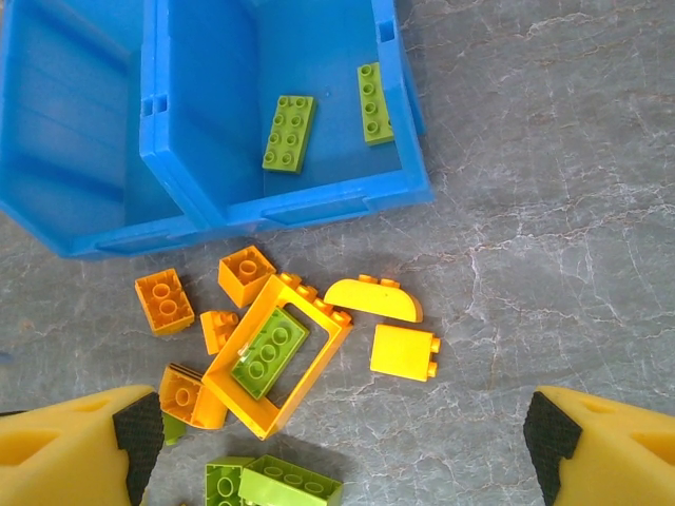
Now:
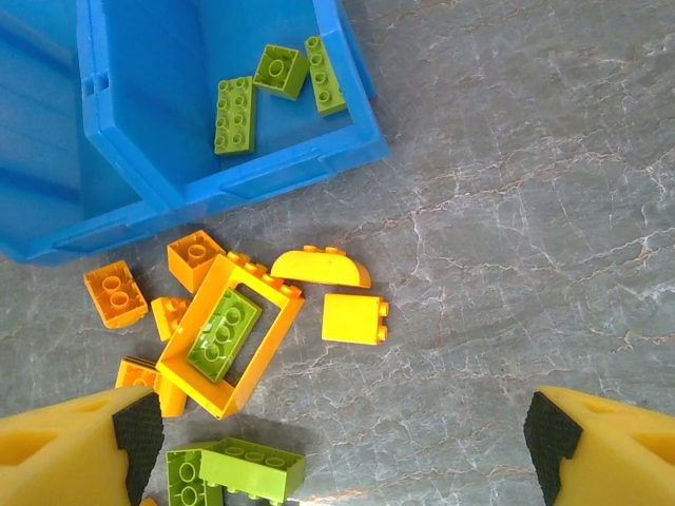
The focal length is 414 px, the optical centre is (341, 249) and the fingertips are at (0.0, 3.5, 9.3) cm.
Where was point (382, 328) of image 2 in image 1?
[433, 365]
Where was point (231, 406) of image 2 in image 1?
[274, 427]
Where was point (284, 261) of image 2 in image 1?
[338, 289]
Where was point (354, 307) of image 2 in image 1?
[406, 340]
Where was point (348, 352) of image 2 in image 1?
[394, 384]
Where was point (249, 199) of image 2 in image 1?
[291, 225]
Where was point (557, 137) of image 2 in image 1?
[631, 185]
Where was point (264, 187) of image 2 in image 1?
[307, 216]
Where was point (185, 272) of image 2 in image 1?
[235, 287]
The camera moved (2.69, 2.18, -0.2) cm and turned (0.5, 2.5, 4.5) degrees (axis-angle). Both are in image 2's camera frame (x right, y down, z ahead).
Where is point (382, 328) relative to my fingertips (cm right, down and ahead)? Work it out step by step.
In image 1: (433, 365)
Lens distortion: small
Without the rotation = (433, 365) rotated by (-0.5, -2.5, -4.5) degrees = (423, 361)
Shift in x = 423 - 382 = 41 px
Pixels from centre = 423 - 341 = 82 px
Depth = (focal length · move right - pixels from centre · move ahead) / shift = (414 · 2.69 - 82 · (-0.2)) / 41 = (1113.66 - (-16.4)) / 41 = 1130.06 / 41 = 27.6 cm
Right of the camera = (x - centre x) · depth / focal length = (382 - 341) · 27.6 / 414 = 2.7 cm
Down from the camera = (y - centre y) · depth / focal length = (328 - 249) · 27.6 / 414 = 5.3 cm
Offset = (right, down, depth) - fingertips = (2.7, 5.3, 27.6) - (0.0, 3.5, 9.3) = (2.7, 1.8, 18.3) cm
Is that point where the fingertips would close? no
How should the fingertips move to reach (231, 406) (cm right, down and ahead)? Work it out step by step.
In image 1: (274, 427)
Lens distortion: small
Without the rotation = (274, 427) rotated by (-0.5, -2.5, -4.5) degrees = (270, 438)
Shift in x = 270 - 231 = 39 px
Pixels from centre = 270 - 341 = -71 px
Depth = (focal length · move right - pixels from centre · move ahead) / shift = (414 · 2.69 - (-71) · (-0.2)) / 39 = (1113.66 - 14.2) / 39 = 1099.46 / 39 = 28.2 cm
Right of the camera ≈ -7.6 cm
Down from the camera ≈ 10.8 cm
Offset = (right, down, depth) - fingertips = (-7.6, 10.8, 28.2) - (0.0, 3.5, 9.3) = (-7.6, 7.3, 18.9) cm
Is that point where the fingertips would close? no
